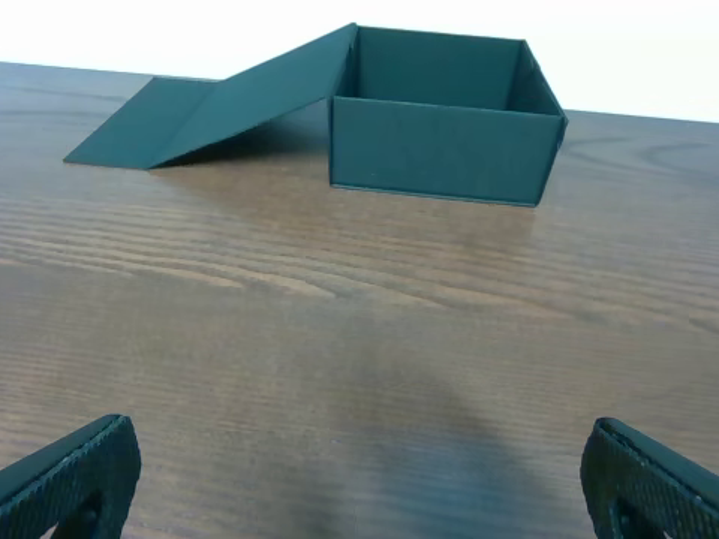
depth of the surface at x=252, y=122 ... 40.5 cm
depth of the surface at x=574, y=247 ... 38.2 cm
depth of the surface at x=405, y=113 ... 37.6 cm
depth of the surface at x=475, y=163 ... 39.8 cm
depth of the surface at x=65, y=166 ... 43.2 cm
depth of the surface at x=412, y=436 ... 25.5 cm
